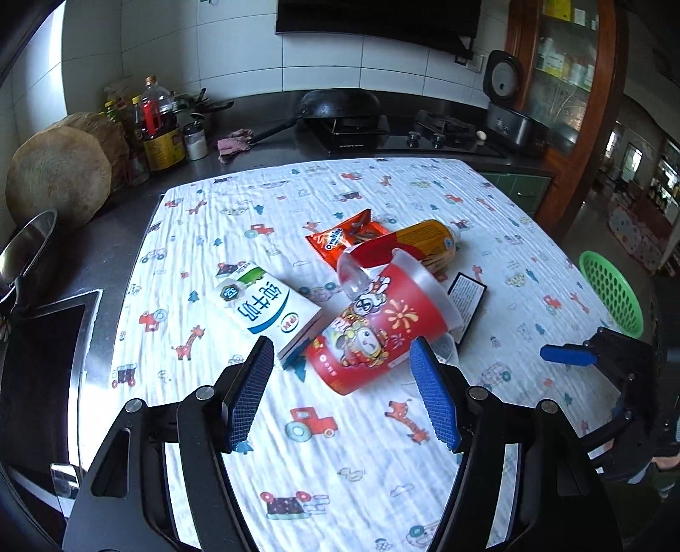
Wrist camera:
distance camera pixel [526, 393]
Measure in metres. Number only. 0.22
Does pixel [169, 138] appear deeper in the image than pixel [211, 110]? no
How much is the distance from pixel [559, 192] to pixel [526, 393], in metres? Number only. 1.25
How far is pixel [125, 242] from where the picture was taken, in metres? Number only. 0.37
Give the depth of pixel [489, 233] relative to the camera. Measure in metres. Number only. 0.42
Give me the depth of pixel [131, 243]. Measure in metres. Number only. 0.37
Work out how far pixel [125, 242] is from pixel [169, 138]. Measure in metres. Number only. 0.34
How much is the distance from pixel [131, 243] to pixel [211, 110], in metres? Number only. 0.53
